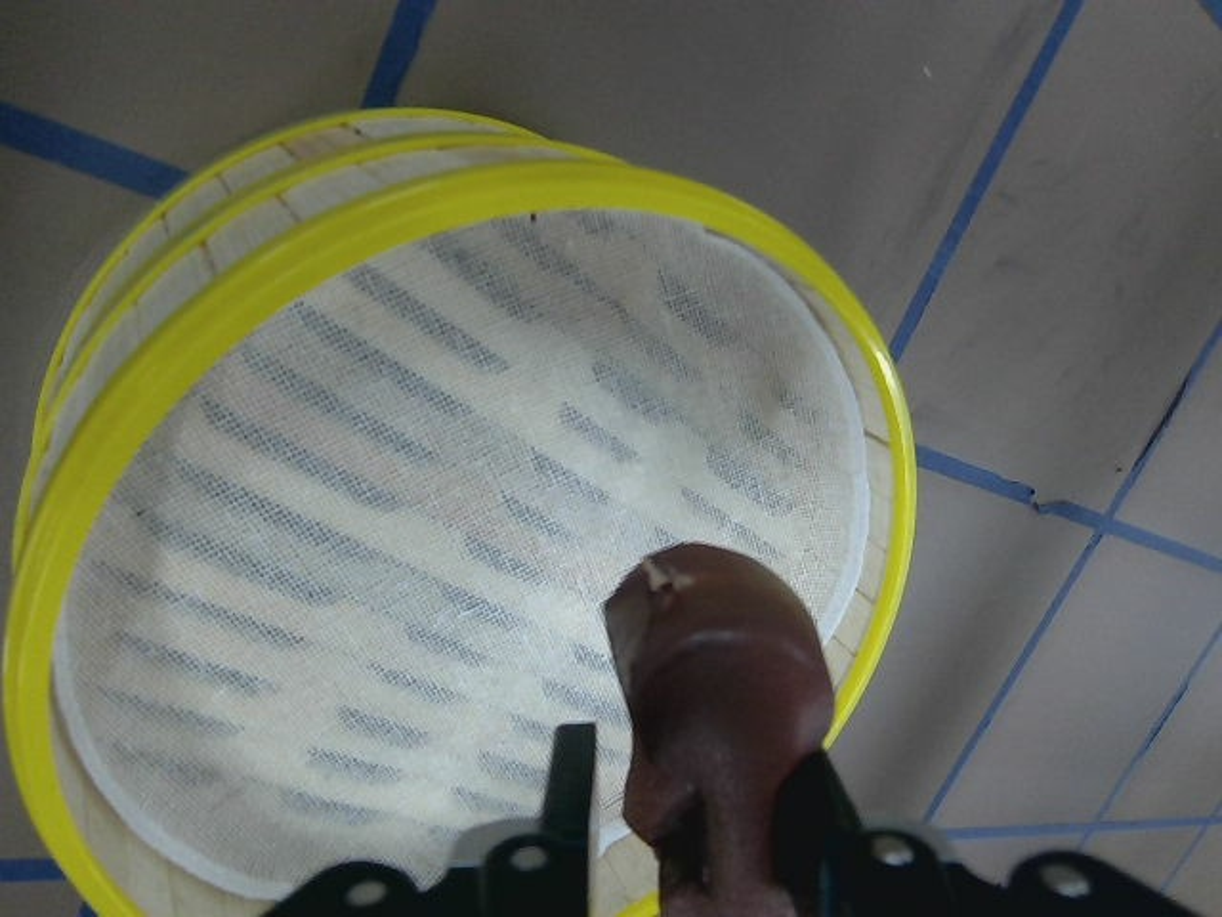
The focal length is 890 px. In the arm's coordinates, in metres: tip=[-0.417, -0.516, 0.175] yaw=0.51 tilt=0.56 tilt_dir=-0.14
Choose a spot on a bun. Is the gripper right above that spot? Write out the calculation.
Bun: pixel (716, 698)
Going straight down, the gripper lands at: (684, 779)
Gap right in the picture: about 0.002 m
Gap up in the picture: about 0.023 m
Picture right, in the arm's axes = (cos(yaw), sin(yaw)) = (cos(0.51), sin(0.51)) = (0.873, 0.488)
Picture up, in the arm's axes = (-sin(yaw), cos(yaw)) = (-0.488, 0.873)
Move = gap right * picture right + gap up * picture up = 0.002 * (0.873, 0.488) + 0.023 * (-0.488, 0.873) = (-0.009, 0.021) m
New position = tip + move = (-0.417, -0.516) + (-0.009, 0.021) = (-0.426, -0.495) m
Distance to move = sqrt((-0.009)^2 + 0.021^2) = 0.023 m
Lined up (within 0.02 m)? 0.023 >= 0.02, so no
